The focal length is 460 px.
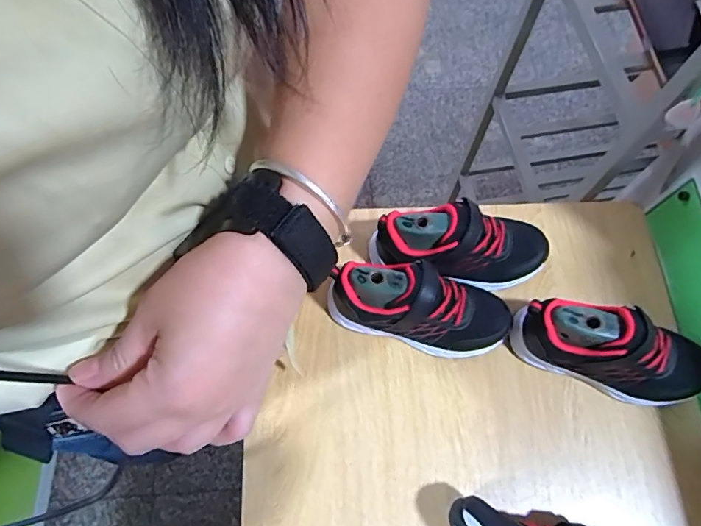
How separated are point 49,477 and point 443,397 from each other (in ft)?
3.61

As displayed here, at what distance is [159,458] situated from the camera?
1.15 meters

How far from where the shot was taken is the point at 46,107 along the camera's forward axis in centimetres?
13.8

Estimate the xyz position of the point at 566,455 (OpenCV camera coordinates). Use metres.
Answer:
(0.218, 0.195, 0.456)

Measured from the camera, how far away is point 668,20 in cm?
65.0

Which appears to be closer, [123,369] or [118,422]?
[118,422]

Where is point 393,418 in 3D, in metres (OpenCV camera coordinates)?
(0.044, 0.161, 0.466)

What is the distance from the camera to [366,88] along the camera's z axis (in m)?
0.25

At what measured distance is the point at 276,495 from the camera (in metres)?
0.43

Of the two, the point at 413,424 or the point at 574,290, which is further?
the point at 574,290

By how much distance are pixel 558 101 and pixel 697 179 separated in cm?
125.9

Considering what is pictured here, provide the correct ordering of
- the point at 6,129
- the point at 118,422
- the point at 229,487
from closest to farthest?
the point at 6,129
the point at 118,422
the point at 229,487

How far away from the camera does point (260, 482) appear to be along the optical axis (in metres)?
0.44

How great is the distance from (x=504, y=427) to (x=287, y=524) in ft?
0.77

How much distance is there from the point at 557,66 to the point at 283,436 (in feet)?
5.58

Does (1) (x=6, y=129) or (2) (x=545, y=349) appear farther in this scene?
(2) (x=545, y=349)

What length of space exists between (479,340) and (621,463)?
0.19 meters

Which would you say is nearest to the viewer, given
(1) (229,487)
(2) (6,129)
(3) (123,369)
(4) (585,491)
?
(2) (6,129)

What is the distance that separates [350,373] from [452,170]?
3.692 feet

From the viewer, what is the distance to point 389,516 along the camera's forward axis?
429mm

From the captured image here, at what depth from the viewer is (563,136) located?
1.56 meters

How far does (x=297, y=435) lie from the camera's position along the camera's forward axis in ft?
1.50

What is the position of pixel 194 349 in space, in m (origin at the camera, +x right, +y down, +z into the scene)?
(-0.071, 0.039, 0.205)
